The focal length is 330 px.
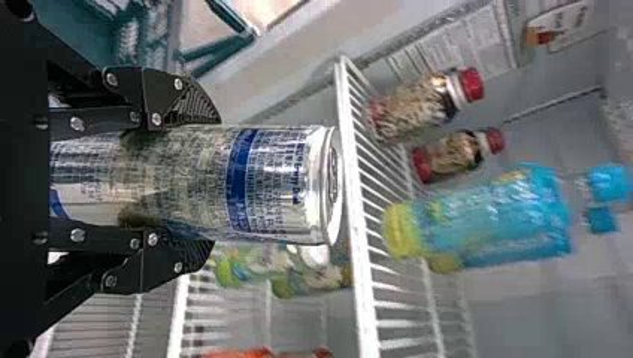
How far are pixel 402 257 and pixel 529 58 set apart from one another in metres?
0.332

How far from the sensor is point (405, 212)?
33.4 cm

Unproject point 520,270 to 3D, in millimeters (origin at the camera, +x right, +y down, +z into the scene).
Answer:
(308, 145, 499)

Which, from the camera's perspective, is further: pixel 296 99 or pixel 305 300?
pixel 305 300

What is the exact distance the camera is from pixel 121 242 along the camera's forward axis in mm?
120

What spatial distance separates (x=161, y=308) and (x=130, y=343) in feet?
0.336

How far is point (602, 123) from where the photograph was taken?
502 millimetres

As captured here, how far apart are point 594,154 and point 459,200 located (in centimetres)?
35.9

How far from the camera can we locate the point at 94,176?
14.3 centimetres

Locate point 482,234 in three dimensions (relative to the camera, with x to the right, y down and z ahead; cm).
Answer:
(14.5, 5.2, 29.1)

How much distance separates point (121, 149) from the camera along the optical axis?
0.143 meters

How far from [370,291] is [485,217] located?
0.122 metres

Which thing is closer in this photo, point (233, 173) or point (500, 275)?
point (233, 173)

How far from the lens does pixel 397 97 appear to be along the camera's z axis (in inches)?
14.55

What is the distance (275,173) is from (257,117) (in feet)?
1.343

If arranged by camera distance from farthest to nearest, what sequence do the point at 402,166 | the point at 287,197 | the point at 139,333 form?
1. the point at 139,333
2. the point at 402,166
3. the point at 287,197

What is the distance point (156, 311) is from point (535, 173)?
2.937 feet

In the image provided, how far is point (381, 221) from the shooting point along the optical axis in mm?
347

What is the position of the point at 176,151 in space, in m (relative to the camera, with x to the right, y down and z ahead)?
(-0.062, -0.011, 0.140)

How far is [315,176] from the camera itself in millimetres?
129

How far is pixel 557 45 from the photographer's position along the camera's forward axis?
417 millimetres

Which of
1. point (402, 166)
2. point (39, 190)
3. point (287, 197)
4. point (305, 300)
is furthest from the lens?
point (305, 300)

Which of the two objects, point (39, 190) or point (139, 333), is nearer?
point (39, 190)
